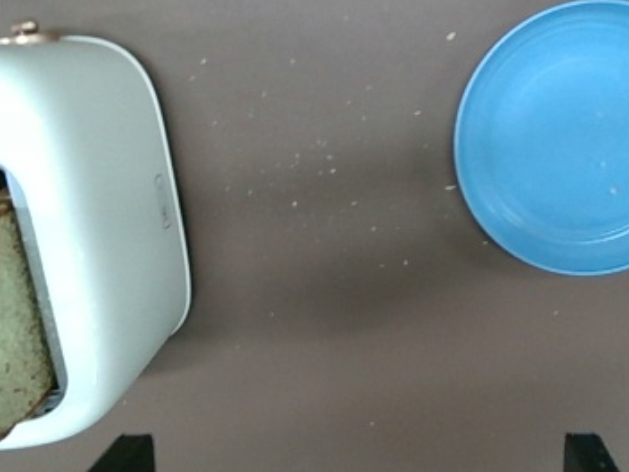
How far does the surface at (401, 442) lie from the point of view of this shot? Use centimeters. Somewhere near 58.0 cm.
Distance of the surface at (156, 168) relative to the surface at (163, 437)? Use centimeters. Estimated: 23.9 cm.
I'd like the distance from the camera to the surface at (79, 465). Use centimeters. Somewhere near 61.6 cm.
is the surface at (163, 437) more distant from the lens than the surface at (367, 15) Yes.
Give the depth of the surface at (286, 311) relative to the camera. Use centimeters. About 55.5 cm.
I'd like the distance from the camera to the surface at (156, 168). Use centimeters. 48.7 cm.
Say the depth of the surface at (608, 238). Use centimeters. Estimated at 49.9 cm.
Distance, the surface at (401, 442) to the surface at (367, 15)? Use centimeters. 34.3 cm
